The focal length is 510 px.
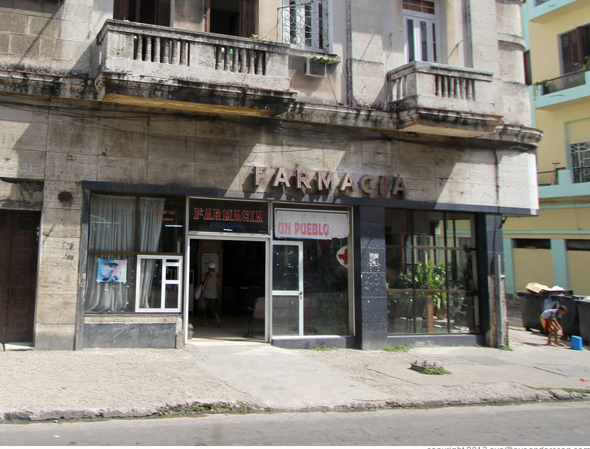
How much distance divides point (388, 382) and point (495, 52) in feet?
29.1

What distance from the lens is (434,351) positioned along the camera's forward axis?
11240 millimetres

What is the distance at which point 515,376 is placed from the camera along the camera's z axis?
30.4 ft

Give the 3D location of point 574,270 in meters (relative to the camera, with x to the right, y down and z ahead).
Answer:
(11.97, 1.99, 21.87)

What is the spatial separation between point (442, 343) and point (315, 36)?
758 cm

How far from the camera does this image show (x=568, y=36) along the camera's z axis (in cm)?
2255

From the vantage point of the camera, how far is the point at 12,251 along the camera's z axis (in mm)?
9300

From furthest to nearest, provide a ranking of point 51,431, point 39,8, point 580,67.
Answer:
point 580,67 > point 39,8 > point 51,431

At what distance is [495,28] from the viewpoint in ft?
42.2

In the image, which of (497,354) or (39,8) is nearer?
(39,8)

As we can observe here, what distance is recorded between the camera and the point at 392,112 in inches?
443

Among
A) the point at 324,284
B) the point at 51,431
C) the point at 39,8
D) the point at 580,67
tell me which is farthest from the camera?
the point at 580,67

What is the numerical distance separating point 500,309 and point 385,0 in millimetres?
7742

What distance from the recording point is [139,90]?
9050 millimetres

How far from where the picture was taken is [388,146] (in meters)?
11.5

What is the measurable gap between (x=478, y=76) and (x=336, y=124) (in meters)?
3.64

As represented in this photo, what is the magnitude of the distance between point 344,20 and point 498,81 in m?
4.25

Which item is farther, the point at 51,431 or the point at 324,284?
the point at 324,284

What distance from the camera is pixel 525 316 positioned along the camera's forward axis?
15395mm

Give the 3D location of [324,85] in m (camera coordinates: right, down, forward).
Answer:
(0.63, -3.03, 11.16)

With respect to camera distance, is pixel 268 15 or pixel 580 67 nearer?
pixel 268 15

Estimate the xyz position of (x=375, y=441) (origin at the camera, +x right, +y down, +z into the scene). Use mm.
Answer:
(865, 2342, 5490)

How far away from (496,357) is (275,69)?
7.64m
